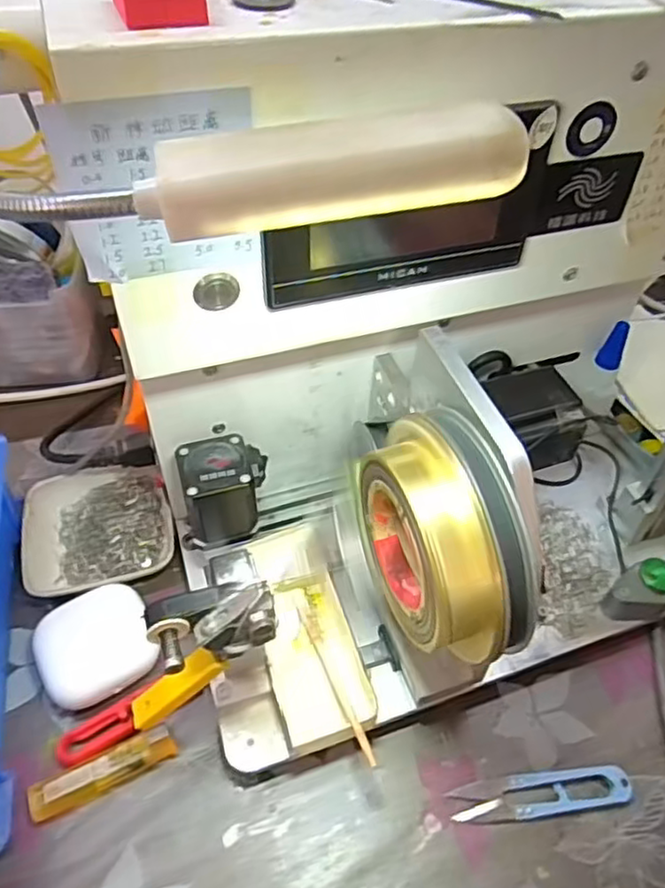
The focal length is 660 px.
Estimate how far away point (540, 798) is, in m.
0.38
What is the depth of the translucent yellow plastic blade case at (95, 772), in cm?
37.6
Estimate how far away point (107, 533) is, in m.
0.46
